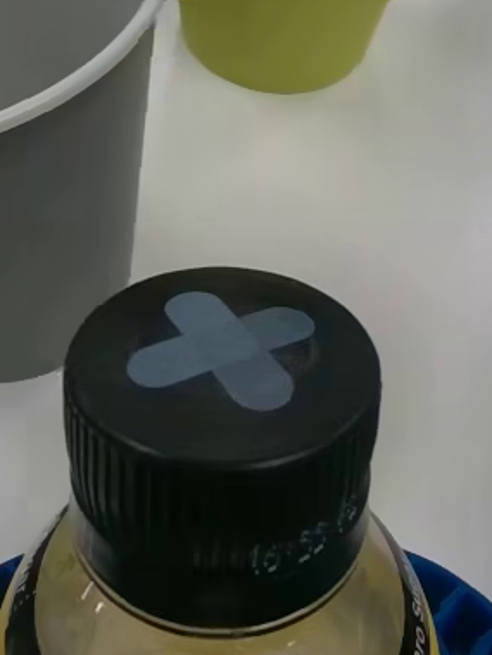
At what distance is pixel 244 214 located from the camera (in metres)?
0.471

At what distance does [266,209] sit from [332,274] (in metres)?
0.067

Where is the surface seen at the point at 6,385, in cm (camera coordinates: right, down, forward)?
(-14.2, 3.4, 39.6)

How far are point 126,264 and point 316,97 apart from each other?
0.229 meters

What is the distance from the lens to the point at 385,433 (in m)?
0.409

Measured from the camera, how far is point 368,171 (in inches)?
19.73

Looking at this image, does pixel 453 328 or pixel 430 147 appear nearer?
pixel 453 328

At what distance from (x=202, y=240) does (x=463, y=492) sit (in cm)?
22.7

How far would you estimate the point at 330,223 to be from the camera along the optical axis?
0.476m

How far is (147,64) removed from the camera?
0.862 feet

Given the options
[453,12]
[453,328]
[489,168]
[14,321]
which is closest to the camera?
[14,321]

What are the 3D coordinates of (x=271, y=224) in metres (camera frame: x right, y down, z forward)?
(0.018, -0.071, 0.469)

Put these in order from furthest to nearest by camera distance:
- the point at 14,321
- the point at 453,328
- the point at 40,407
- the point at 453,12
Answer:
the point at 453,12 → the point at 453,328 → the point at 40,407 → the point at 14,321

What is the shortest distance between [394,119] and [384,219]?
97 millimetres

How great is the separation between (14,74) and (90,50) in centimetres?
6.4

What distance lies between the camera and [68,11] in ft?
1.132

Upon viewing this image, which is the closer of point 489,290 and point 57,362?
point 57,362

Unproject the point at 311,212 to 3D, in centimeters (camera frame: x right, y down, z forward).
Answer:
(4.6, -8.0, 47.8)

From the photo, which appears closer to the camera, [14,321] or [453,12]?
[14,321]

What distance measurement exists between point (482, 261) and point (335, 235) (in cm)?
10.3

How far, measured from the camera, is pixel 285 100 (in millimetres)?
524

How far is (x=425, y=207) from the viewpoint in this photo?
0.492m

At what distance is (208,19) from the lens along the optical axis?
49.1 centimetres
